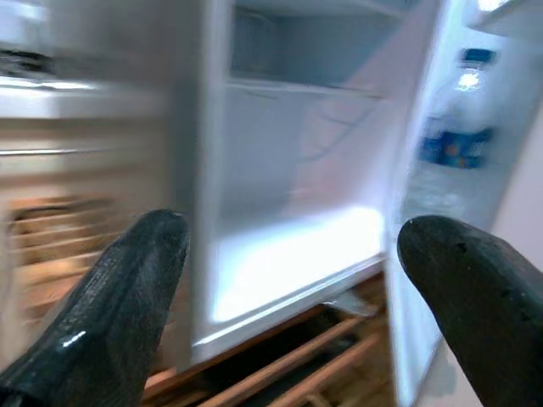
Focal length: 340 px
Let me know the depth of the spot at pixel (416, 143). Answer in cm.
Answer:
The camera is 47.6 cm from the spot at pixel (416, 143).
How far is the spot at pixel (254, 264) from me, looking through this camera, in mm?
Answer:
Looks like 407 mm.
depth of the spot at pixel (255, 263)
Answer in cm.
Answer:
The depth is 41.1 cm.
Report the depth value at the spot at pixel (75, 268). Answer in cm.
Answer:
Roughly 41.3 cm from the viewpoint.
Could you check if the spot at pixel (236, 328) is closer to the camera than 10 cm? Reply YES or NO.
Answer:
NO
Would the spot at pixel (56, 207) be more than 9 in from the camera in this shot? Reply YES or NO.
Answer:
YES
